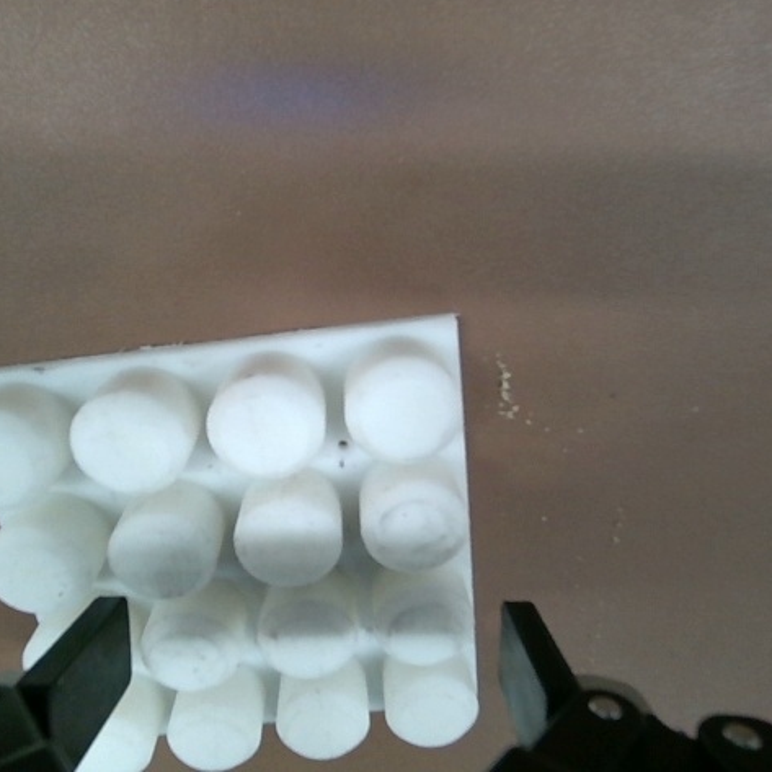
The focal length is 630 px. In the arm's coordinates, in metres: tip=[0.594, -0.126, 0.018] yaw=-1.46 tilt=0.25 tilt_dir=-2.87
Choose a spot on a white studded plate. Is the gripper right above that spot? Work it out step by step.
White studded plate: at (247, 529)
Spot straight below the gripper: (321, 591)
Offset right in the picture ≈ -0.018 m
Offset up in the picture ≈ 0.023 m
Picture right, in the arm's axes = (cos(yaw), sin(yaw)) = (cos(-1.46), sin(-1.46)) = (0.111, -0.994)
Picture up, in the arm's axes = (-sin(yaw), cos(yaw)) = (0.994, 0.111)
Move = offset right × picture right + offset up × picture up = -0.018 × (0.111, -0.994) + 0.023 × (0.994, 0.111) = (0.021, 0.020) m
Goal = tip + move = (0.594, -0.126) + (0.021, 0.020) = (0.615, -0.106) m
Distance to move = √(0.021² + 0.020²) = 0.029 m
Lined up (within 0.02 m)? 0.029 ≥ 0.02, so no
